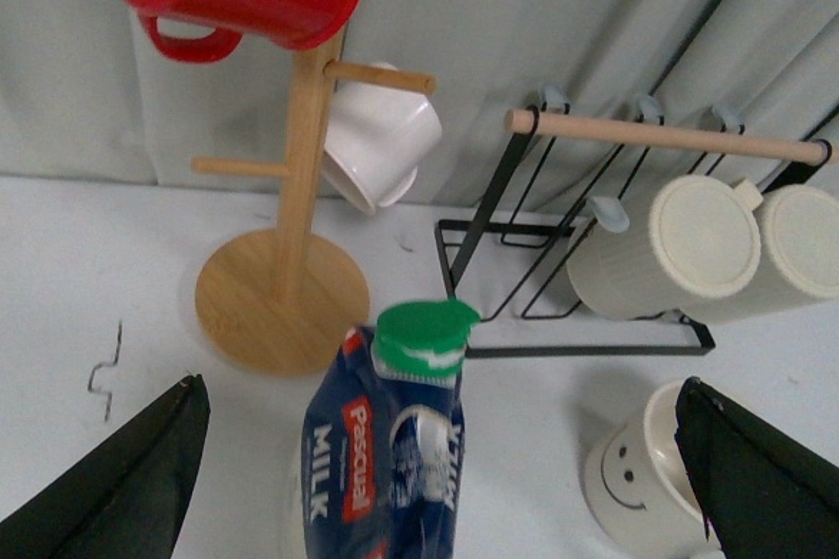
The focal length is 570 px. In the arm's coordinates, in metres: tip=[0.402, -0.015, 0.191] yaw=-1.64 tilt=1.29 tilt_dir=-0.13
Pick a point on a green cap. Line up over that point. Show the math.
Green cap: at (423, 334)
Where the gripper would land: below the picture
Offset right in the picture ≈ 0.018 m
Offset up in the picture ≈ 0.054 m
Picture right, in the arm's axes = (cos(yaw), sin(yaw)) = (cos(-1.64), sin(-1.64)) = (-0.069, -0.998)
Picture up, in the arm's axes = (-sin(yaw), cos(yaw)) = (0.998, -0.069)
Move = offset right × picture right + offset up × picture up = 0.018 × (-0.069, -0.998) + 0.054 × (0.998, -0.069) = (0.053, -0.022) m
Goal = tip + move = (0.402, -0.015) + (0.053, -0.022) = (0.455, -0.037) m
Distance to move = √(0.053² + (-0.022)²) = 0.057 m
Lined up to begin with (within 0.02 m)? 0.057 ≥ 0.02, so no
